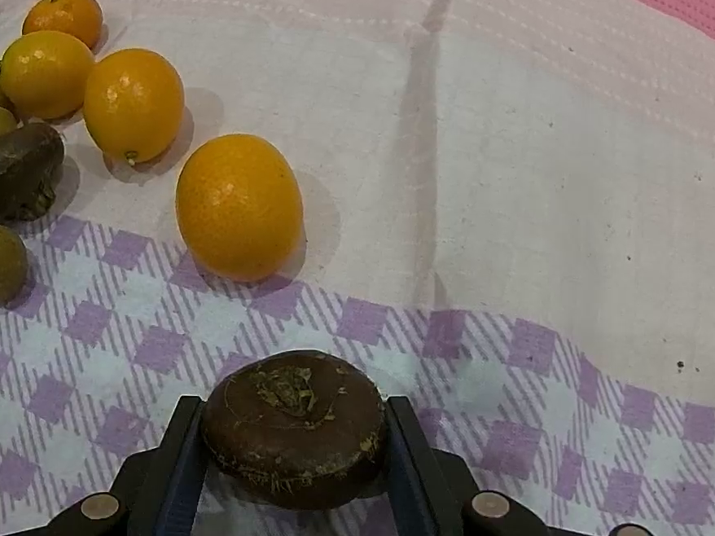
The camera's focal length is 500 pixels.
Q1. how far away is the dark brown wrinkled fruit seen at (296, 422) from the camera in this shot
Give it in centimetres.
A1. 9.9 cm

Q2. Estimate the dark brown wrinkled fruit seen at (296, 422)'s real width, not how big it looks in the image. Give it in centimetres.
A2. 3.9 cm

